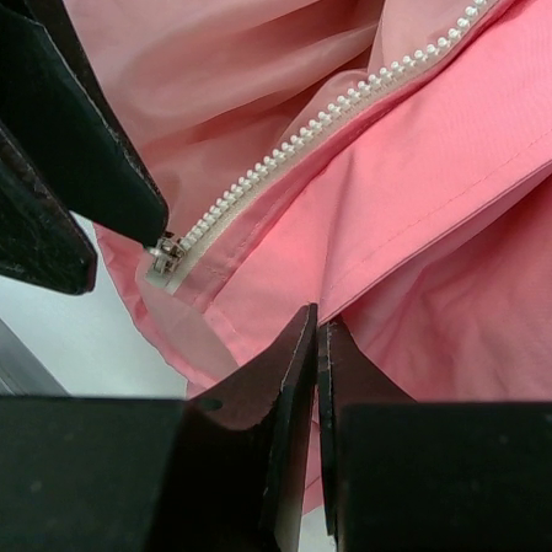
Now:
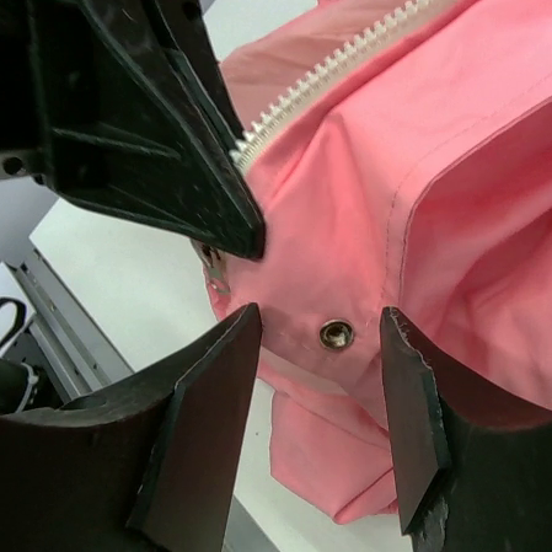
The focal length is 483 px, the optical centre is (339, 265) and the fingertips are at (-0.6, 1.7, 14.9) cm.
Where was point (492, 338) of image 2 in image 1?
[454, 344]
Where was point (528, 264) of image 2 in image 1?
[493, 264]
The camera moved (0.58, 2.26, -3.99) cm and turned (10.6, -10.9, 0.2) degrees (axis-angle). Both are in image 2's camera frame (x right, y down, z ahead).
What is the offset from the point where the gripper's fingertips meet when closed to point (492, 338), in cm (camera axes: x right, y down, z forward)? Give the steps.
In image 1: (454, 344)
Lens distortion: small
Corrected for the turn = (454, 344) rotated by (-10.6, 10.9, -0.2) degrees = (567, 449)
Parallax in y = 449 − 338 = 111 px
Pixels from centre = 449 − 265 = 184 px
Depth = (focal length × move down − pixels from centre × move ahead) / parallax = (483 × 2.26 − 184 × (-3.99)) / 111 = (1091.58 − (-734.16)) / 111 = 1825.74 / 111 = 16.4 cm
Right of the camera = (x − centre x) × depth / focal length = (492 − 339) × 16.4 / 483 = 5.2 cm
Down from the camera = (y − centre y) × depth / focal length = (338 − 265) × 16.4 / 483 = 2.5 cm
From the fingertips = (right, down, depth) − fingertips = (5.2, 2.5, 16.4) − (-0.6, 1.7, 14.9) = (5.8, 0.8, 1.5) cm
Between the fingers? no
